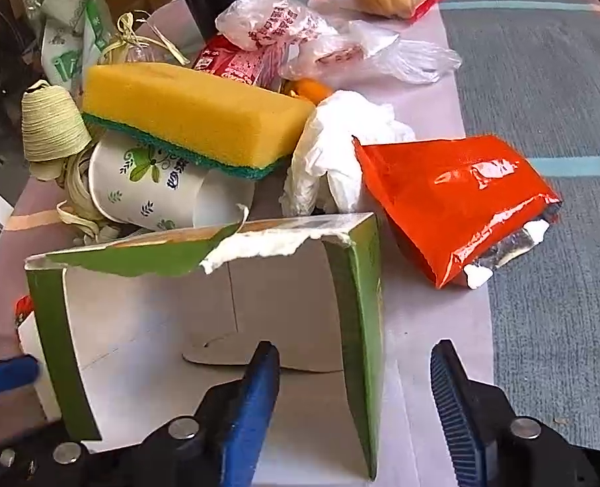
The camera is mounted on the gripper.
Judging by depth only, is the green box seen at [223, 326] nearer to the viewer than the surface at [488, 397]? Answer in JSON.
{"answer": false}
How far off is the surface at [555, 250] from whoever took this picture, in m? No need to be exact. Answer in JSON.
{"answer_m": 0.17}
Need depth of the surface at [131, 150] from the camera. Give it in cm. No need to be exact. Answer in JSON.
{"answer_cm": 20}
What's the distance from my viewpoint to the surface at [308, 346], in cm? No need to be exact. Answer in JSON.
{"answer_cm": 18}
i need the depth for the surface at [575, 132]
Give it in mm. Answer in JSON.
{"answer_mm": 200}
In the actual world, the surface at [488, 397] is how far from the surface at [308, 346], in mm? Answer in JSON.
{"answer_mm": 104}
